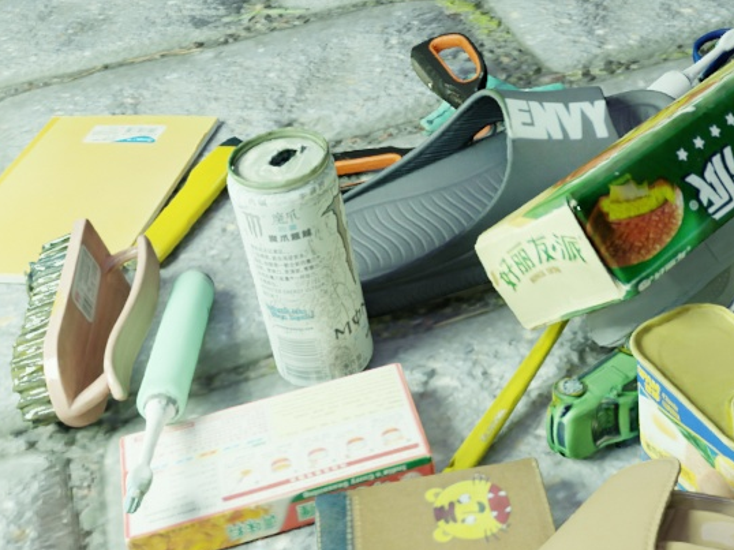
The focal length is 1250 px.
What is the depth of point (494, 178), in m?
0.73
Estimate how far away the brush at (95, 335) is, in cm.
73.8
